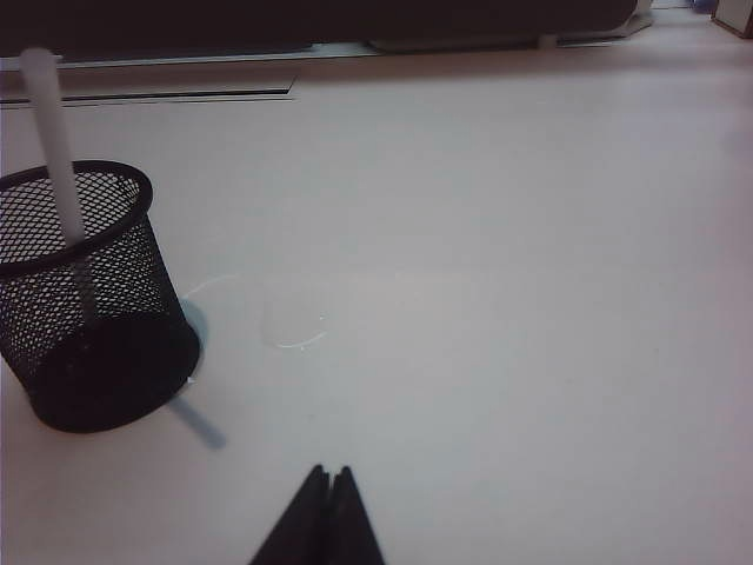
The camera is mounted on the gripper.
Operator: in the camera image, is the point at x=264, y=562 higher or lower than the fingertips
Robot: lower
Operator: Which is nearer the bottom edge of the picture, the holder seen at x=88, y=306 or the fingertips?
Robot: the fingertips
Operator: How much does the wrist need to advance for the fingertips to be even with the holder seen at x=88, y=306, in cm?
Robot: 12.9
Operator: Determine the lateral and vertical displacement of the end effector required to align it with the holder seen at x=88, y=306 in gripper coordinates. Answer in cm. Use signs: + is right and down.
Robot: [-12.2, 5.0]
